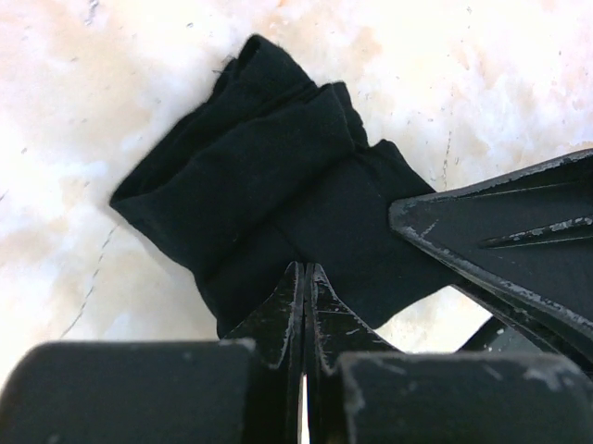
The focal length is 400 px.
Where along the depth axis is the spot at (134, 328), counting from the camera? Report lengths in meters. About 0.162 m
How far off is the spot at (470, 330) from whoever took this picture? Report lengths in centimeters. About 22.8 cm
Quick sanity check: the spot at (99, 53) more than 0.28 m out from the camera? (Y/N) N
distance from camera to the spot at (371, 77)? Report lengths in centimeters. About 18.8 cm
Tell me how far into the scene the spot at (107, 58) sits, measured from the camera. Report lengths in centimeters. About 14.8 cm
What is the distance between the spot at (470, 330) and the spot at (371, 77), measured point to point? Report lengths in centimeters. About 15.2 cm
